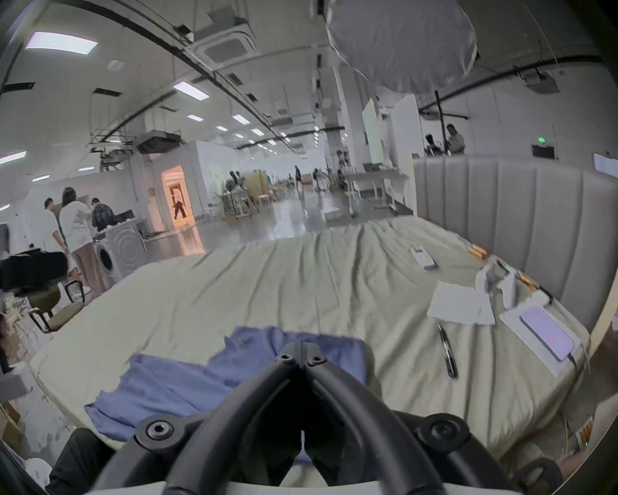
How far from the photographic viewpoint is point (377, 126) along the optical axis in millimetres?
3440

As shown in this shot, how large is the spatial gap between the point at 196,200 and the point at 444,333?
7790mm

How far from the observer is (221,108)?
6.056 meters

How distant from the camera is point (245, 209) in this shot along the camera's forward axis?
6.229 meters

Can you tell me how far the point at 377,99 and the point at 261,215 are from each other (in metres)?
5.061

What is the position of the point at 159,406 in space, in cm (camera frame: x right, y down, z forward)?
(-28.8, 30.4, 24.4)

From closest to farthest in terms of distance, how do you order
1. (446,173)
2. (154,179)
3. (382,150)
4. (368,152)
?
(446,173)
(382,150)
(368,152)
(154,179)

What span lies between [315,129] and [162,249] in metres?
6.634

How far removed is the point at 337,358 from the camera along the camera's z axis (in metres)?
0.344

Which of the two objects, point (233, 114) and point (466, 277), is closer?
point (466, 277)

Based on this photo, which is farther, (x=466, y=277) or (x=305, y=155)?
(x=305, y=155)

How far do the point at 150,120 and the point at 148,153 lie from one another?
1.265 m

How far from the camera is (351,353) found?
346mm

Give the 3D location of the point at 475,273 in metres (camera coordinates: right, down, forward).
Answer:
(0.512, 0.073, 0.499)

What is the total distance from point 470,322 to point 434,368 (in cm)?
15.4

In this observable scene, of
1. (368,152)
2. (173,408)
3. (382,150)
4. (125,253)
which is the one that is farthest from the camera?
(368,152)

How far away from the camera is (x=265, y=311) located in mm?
531

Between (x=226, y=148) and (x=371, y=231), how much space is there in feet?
26.315

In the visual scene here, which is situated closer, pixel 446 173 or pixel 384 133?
pixel 446 173

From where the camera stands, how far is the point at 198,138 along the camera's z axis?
6.420 meters

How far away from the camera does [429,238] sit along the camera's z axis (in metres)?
0.797

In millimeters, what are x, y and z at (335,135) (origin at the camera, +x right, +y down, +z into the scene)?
(1019, -4196, 7015)

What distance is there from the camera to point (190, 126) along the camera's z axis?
6089 millimetres
